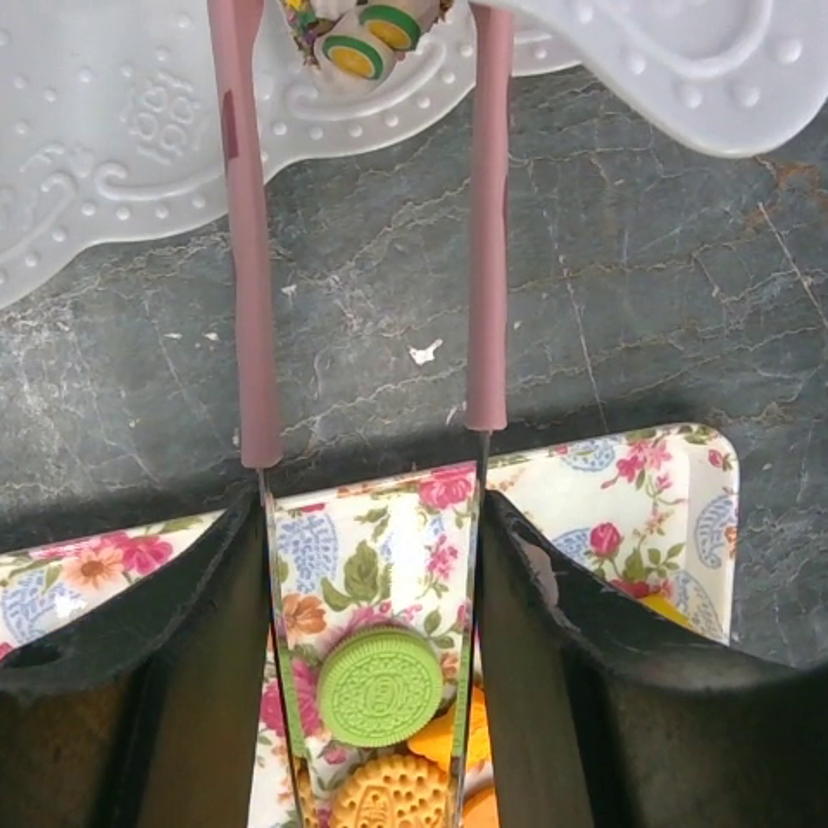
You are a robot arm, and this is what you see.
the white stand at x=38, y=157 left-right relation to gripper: Left
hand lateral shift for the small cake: Left: 0.3 centimetres
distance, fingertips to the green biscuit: 12.7 centimetres
